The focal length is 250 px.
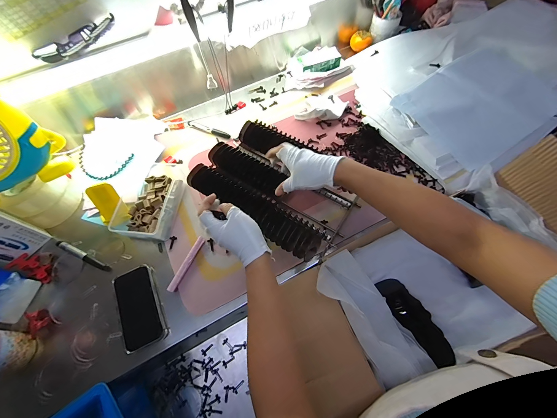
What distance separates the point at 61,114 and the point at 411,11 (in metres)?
1.155

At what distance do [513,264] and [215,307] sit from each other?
0.470 metres

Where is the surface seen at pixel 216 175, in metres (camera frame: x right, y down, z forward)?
(-0.127, -0.069, 0.509)

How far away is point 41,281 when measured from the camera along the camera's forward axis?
528 mm

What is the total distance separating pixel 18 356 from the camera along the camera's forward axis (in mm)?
440

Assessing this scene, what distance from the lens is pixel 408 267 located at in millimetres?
549

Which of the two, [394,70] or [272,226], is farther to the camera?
[394,70]

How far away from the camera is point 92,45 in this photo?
54.4 centimetres

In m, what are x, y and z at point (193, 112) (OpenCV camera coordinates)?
(-0.263, -0.300, 0.773)

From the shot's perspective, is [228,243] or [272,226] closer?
[228,243]

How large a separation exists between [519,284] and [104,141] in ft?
2.816

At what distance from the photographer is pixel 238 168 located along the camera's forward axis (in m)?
0.514

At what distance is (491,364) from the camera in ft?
0.793

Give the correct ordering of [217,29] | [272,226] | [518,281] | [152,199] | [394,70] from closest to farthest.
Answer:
[518,281] → [272,226] → [152,199] → [217,29] → [394,70]

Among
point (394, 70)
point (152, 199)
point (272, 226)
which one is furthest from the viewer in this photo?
point (394, 70)

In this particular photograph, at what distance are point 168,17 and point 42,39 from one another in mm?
252

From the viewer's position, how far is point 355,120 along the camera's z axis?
70.8cm

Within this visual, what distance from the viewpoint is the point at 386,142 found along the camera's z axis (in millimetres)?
657

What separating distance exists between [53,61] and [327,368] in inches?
31.84

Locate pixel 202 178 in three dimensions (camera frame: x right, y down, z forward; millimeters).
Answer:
(-157, -63, 511)

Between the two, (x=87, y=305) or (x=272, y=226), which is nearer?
(x=272, y=226)

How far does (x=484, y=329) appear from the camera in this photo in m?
0.452

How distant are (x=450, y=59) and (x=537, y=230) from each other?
1.766 ft
